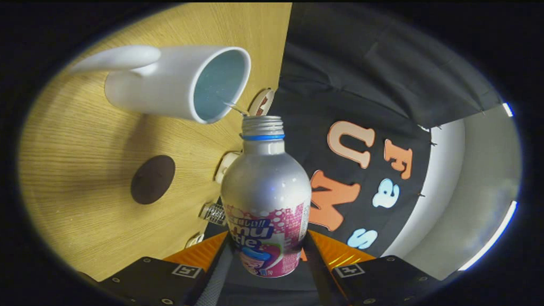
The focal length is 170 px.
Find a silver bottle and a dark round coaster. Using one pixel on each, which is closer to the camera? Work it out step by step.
Silver bottle: pixel (265, 197), depth ≈ 10.4 cm
Dark round coaster: pixel (152, 179), depth ≈ 25.5 cm
Comparison: 10.4 < 25.5
Closer: silver bottle
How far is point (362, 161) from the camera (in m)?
0.774
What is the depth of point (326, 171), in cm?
80.0
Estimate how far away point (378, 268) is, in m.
0.063
